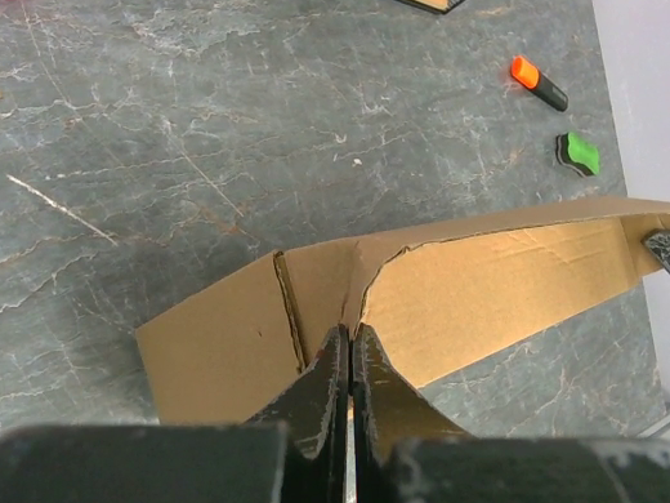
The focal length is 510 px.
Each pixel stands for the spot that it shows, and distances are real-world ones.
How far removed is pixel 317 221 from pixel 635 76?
61.6 cm

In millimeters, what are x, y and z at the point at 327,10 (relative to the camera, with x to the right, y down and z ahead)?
(-6, -210, 449)

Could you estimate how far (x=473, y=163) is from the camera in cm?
53.0

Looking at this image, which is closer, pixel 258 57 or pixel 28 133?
pixel 28 133

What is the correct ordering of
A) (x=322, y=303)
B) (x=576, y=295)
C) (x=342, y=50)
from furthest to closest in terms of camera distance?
1. (x=342, y=50)
2. (x=576, y=295)
3. (x=322, y=303)

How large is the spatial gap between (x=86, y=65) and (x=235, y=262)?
0.509 feet

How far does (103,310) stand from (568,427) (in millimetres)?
503

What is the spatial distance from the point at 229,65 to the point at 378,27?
0.168 m

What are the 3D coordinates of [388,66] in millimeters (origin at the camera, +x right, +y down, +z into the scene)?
(51, -174, 481)

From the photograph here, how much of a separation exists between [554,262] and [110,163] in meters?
0.274

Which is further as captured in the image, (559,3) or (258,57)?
(559,3)

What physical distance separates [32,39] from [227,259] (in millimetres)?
175

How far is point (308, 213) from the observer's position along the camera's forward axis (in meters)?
0.403

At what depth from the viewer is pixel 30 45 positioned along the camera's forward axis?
312 millimetres

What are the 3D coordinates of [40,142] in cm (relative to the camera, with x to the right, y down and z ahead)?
(-17.3, -6.4, 30.5)

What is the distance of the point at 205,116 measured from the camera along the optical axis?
14.48 inches

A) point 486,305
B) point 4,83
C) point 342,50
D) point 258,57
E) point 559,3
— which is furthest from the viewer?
point 559,3

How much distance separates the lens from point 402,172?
469 millimetres

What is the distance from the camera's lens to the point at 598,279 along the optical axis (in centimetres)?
29.0

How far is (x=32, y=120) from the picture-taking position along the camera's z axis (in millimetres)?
305

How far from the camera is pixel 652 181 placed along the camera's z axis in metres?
0.726

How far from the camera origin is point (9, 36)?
0.306 meters

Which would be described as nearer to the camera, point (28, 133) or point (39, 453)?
point (39, 453)
